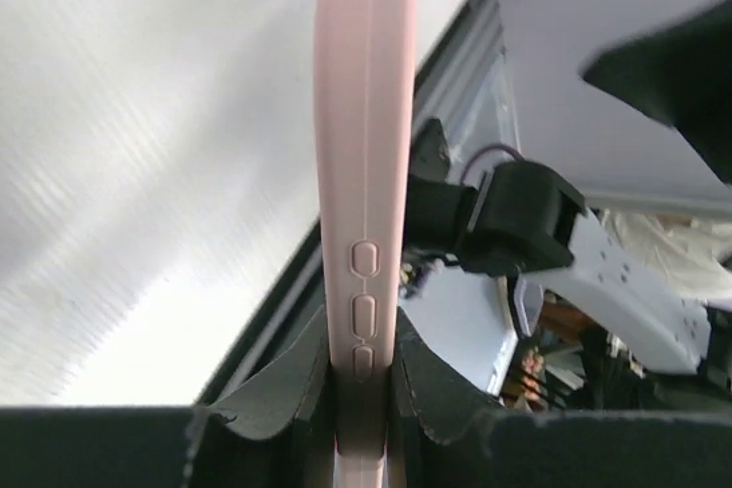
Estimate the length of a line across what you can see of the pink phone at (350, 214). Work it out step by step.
Real size: about 1.2 cm
Endpoints: (320, 214), (403, 214)
Size in pixels = 403 - 320 = 83 px
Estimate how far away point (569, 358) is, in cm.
333.2
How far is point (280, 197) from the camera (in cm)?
34.4
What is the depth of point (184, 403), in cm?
30.1
